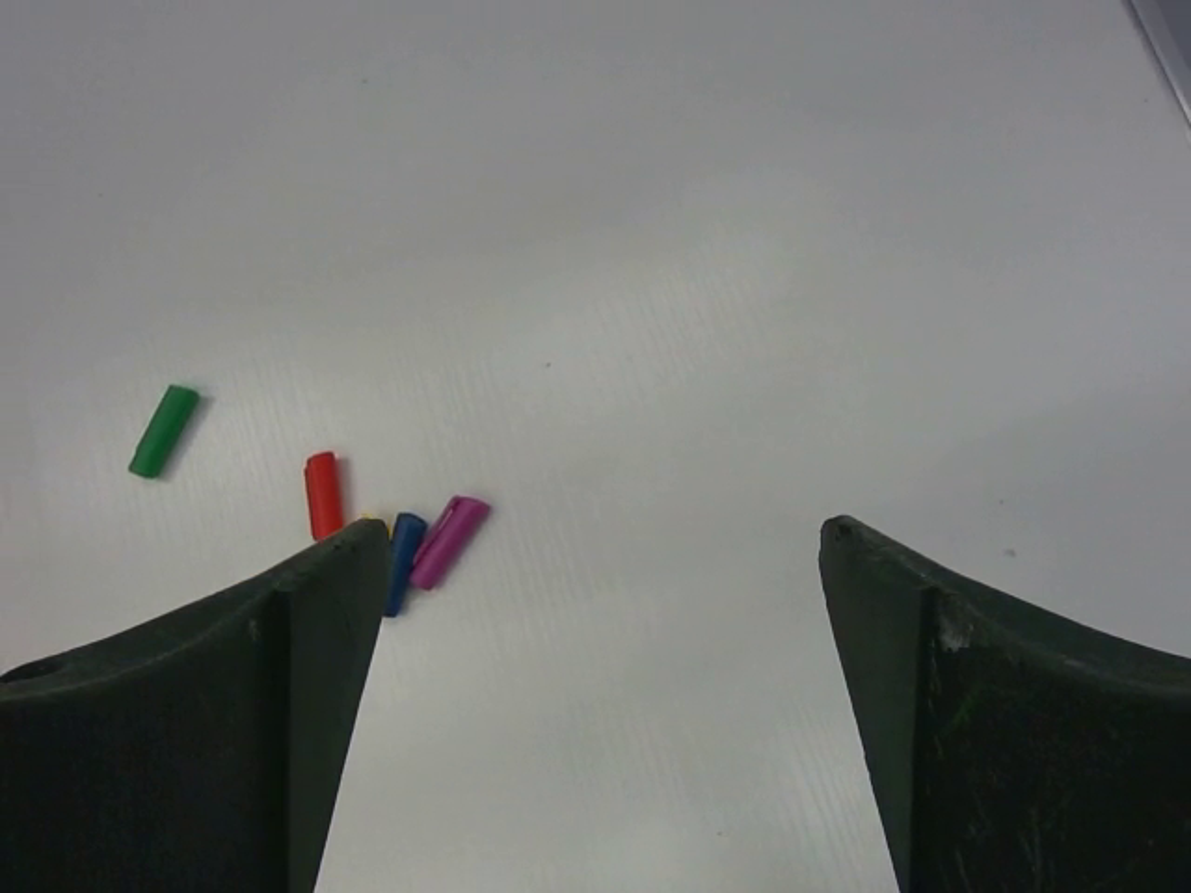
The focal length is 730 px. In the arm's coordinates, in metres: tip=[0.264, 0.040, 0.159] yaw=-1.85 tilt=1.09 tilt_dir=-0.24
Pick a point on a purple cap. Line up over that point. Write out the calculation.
Purple cap: pixel (466, 512)
Going straight down, the gripper lands at: (634, 567)
Error right in the picture ≈ -0.067 m
Error up in the picture ≈ 0.021 m
Picture right, in the arm's axes = (cos(yaw), sin(yaw)) = (cos(-1.85), sin(-1.85)) = (-0.276, -0.961)
Picture up, in the arm's axes = (-sin(yaw), cos(yaw)) = (0.961, -0.276)
Move = error right × picture right + error up × picture up = -0.067 × (-0.276, -0.961) + 0.021 × (0.961, -0.276) = (0.039, 0.059) m
Target = tip + move = (0.264, 0.040) + (0.039, 0.059) = (0.303, 0.099) m
Length of the move = √(0.039² + 0.059²) = 0.071 m
Lined up before moving (within 0.02 m)? 0.071 ≥ 0.02, so no
